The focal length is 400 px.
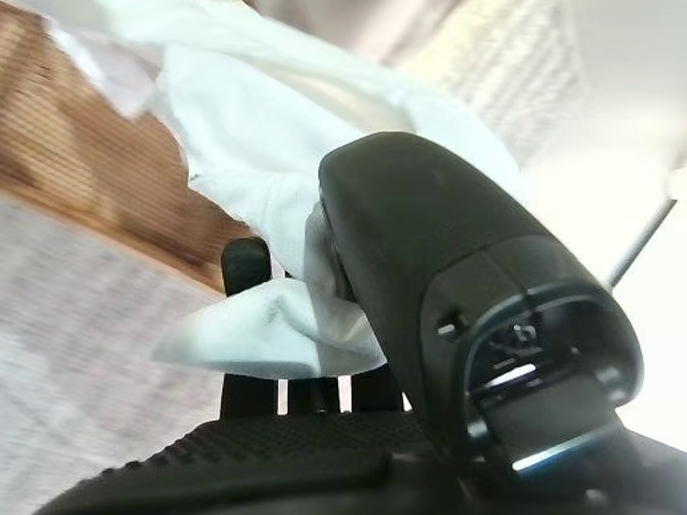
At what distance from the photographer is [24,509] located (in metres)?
0.832

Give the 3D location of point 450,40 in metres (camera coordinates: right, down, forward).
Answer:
(0.292, -0.592, 1.142)

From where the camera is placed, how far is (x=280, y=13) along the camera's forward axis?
484 mm

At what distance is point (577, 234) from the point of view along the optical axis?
1955mm

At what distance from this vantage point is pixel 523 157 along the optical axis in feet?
4.972

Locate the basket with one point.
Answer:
(43, 129)

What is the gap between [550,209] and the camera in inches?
68.59

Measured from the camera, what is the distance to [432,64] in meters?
1.128

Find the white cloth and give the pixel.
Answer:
[309, 115]

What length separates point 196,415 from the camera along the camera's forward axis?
3.307 feet

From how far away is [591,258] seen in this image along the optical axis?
212.5 cm
